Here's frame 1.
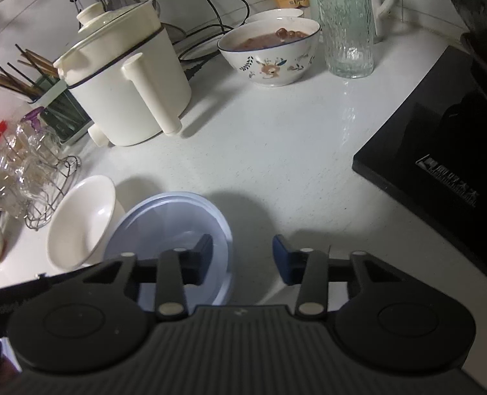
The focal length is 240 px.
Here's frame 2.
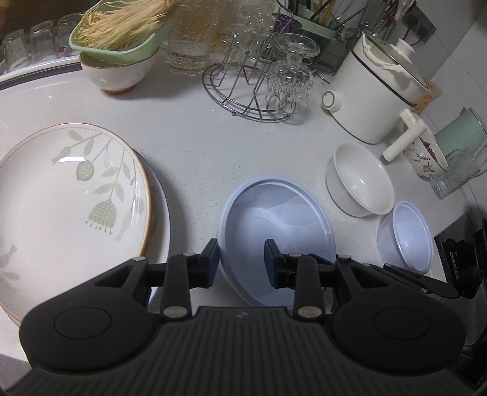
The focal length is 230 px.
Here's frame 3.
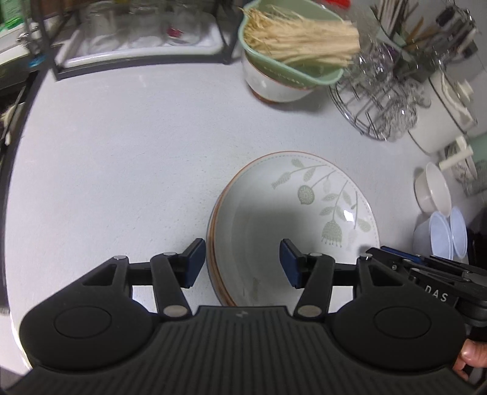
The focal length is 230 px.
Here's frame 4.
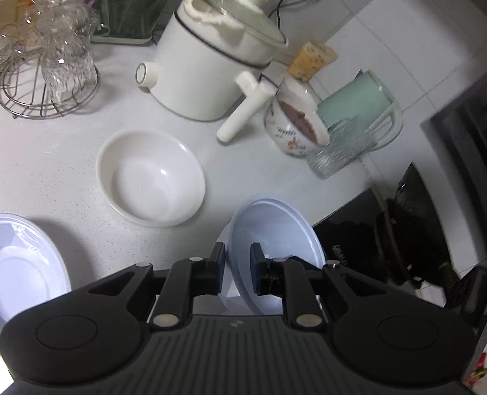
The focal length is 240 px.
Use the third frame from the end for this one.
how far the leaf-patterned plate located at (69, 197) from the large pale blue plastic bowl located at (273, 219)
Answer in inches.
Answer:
7.9 inches.
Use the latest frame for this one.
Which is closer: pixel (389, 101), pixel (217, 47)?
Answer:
Pixel (217, 47).
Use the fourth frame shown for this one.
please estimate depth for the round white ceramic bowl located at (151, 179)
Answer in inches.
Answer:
10.9 inches.
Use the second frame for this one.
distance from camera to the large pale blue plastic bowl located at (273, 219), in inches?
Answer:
8.4 inches.
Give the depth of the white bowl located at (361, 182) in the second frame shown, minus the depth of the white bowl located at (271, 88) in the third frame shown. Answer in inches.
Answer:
2.5 inches.
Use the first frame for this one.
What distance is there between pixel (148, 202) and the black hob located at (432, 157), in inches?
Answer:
10.3 inches.
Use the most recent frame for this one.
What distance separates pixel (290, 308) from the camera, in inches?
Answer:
2.7 inches.
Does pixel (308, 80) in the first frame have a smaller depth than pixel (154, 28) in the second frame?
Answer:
No.
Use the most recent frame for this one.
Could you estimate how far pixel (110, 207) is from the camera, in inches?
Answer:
9.1 inches.
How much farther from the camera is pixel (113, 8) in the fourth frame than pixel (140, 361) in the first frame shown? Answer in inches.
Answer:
9.1 inches.
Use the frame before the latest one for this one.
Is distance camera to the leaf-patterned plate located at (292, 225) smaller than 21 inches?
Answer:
Yes.
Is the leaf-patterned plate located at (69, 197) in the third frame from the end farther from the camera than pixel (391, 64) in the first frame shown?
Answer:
No.
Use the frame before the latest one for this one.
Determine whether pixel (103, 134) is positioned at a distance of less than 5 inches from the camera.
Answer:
No.
